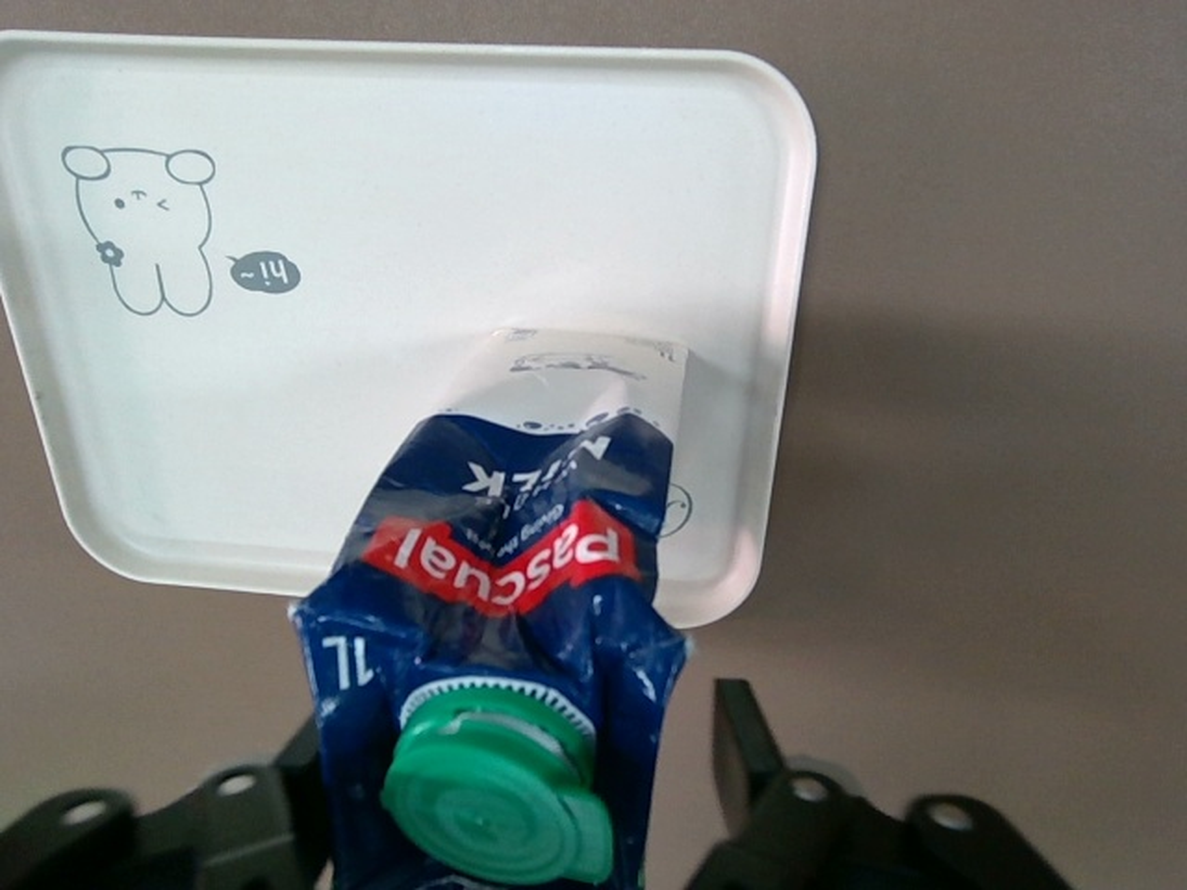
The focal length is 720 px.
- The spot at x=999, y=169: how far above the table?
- 0.000 meters
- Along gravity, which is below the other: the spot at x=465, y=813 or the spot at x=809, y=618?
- The spot at x=809, y=618
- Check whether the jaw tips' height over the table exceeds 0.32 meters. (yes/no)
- No
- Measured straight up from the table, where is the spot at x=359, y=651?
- 0.187 meters
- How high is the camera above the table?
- 0.273 meters
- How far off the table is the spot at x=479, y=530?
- 0.154 meters
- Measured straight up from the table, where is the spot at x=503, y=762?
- 0.198 meters
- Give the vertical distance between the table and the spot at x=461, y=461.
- 0.130 meters
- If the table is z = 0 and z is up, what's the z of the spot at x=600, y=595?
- 0.176 meters
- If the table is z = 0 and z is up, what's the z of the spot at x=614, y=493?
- 0.148 meters
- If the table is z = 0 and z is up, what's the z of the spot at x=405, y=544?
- 0.167 meters
